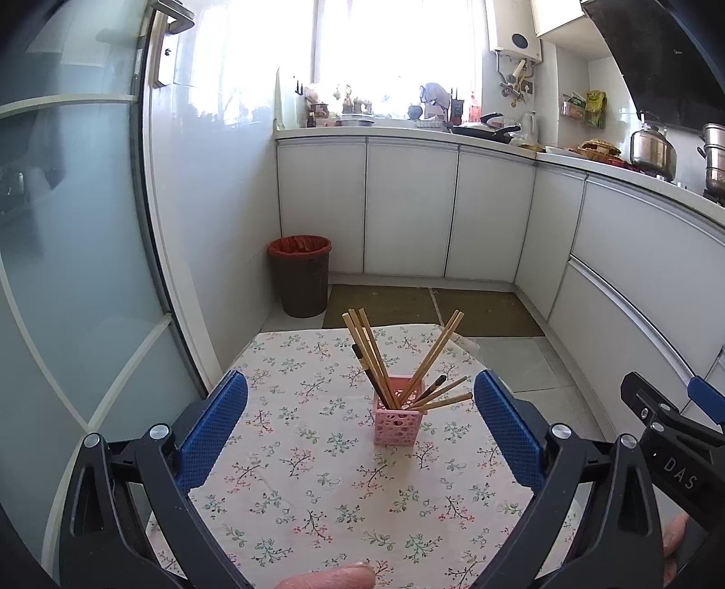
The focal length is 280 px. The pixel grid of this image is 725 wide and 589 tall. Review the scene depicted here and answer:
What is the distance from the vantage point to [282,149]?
3.472 feet

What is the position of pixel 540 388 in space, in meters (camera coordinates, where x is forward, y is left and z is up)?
(0.793, -0.621, -0.324)

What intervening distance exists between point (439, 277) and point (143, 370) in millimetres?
1257

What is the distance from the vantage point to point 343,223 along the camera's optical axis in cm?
122.0

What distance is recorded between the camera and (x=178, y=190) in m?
0.500

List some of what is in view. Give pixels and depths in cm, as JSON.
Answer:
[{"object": "dark brown bin", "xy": [302, 275], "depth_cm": 105.0}, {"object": "pink holder", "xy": [398, 422], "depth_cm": 37.2}, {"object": "tabletop", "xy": [317, 497], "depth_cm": 31.9}, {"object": "cabinets", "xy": [407, 208], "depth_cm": 116.6}]

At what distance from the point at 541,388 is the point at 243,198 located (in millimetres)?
1216

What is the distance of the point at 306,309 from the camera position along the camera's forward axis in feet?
3.765

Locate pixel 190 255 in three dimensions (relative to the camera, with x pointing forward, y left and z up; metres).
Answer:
(0.590, 0.421, 0.100)

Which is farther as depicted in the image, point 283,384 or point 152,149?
point 283,384

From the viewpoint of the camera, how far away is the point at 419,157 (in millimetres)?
1051

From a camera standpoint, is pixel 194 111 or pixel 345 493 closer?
pixel 345 493

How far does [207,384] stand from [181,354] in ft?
0.329

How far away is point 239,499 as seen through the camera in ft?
0.975

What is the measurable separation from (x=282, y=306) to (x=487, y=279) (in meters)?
1.002

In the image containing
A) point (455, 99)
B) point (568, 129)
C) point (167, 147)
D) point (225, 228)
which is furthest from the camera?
point (455, 99)

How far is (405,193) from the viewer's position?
1133 mm

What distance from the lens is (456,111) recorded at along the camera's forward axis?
1331 mm
